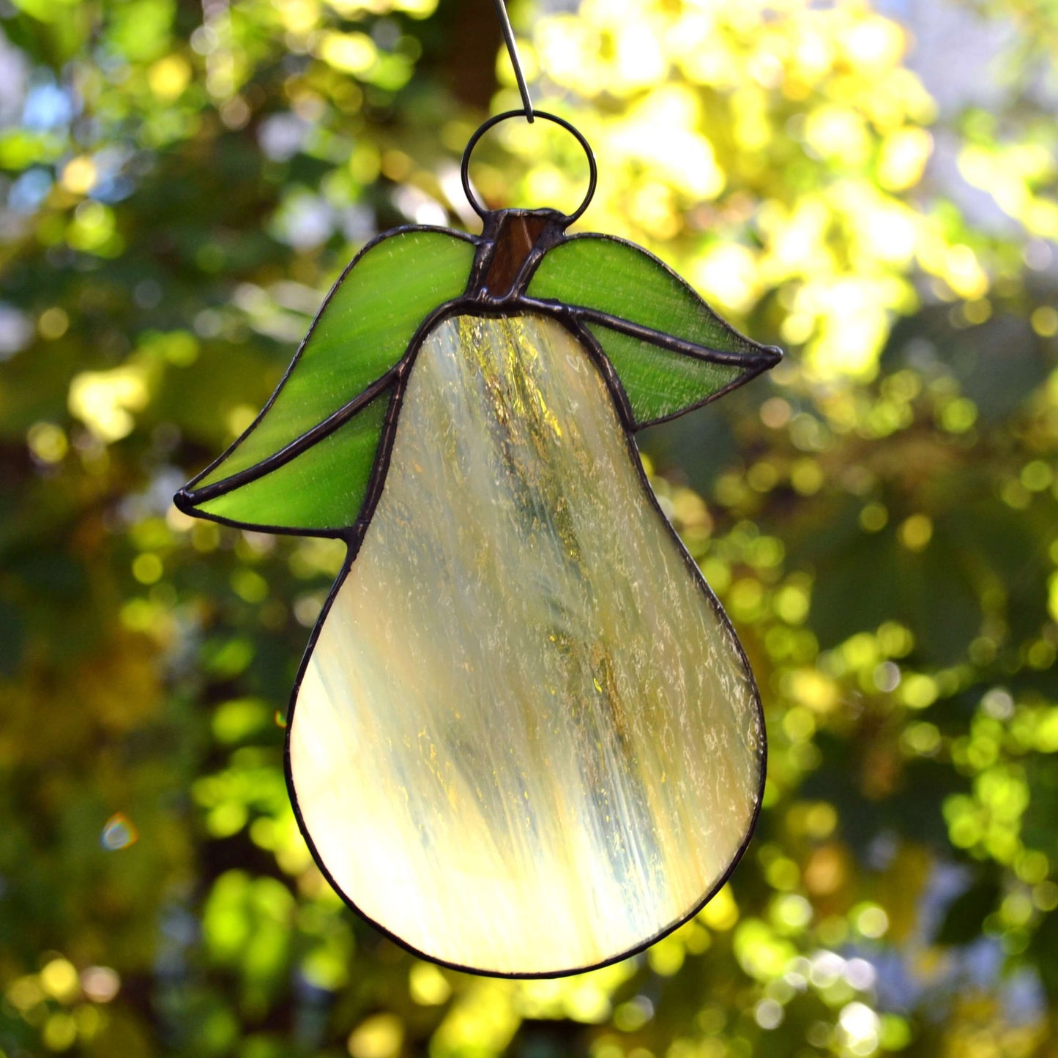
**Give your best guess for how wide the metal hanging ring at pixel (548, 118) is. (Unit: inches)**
0.8 inches

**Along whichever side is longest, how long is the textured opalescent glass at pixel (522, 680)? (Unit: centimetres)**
9.9 centimetres

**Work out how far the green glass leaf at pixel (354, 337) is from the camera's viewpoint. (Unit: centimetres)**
26.1 centimetres

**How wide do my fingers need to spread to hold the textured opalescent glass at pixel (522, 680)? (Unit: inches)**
2.7 inches

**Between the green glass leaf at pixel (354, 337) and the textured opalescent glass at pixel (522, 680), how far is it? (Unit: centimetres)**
5.8 centimetres

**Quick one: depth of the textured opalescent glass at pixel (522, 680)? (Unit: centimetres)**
26.0 centimetres

